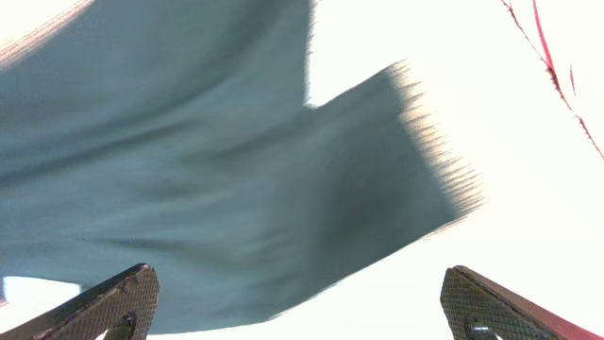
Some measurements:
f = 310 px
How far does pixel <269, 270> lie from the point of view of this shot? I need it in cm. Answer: About 26.7 cm
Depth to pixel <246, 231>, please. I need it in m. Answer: About 0.265 m
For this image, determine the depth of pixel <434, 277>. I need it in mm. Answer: About 252 mm
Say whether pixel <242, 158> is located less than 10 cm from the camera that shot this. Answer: No
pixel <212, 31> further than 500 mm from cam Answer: No
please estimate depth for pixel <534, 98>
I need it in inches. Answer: About 9.0 in
